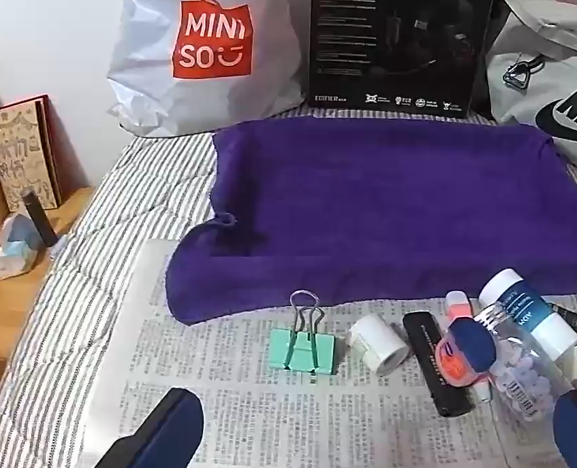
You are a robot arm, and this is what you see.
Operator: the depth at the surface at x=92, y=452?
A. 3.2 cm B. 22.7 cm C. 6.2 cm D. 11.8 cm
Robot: B. 22.7 cm
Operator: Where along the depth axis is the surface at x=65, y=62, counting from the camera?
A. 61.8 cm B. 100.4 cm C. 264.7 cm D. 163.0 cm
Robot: A. 61.8 cm
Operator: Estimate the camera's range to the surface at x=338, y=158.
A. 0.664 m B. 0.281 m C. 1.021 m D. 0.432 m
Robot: D. 0.432 m
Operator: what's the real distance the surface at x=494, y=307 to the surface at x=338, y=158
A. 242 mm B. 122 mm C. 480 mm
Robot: A. 242 mm
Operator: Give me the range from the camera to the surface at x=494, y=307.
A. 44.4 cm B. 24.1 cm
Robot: B. 24.1 cm
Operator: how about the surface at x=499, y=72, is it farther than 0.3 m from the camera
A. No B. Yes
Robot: B. Yes
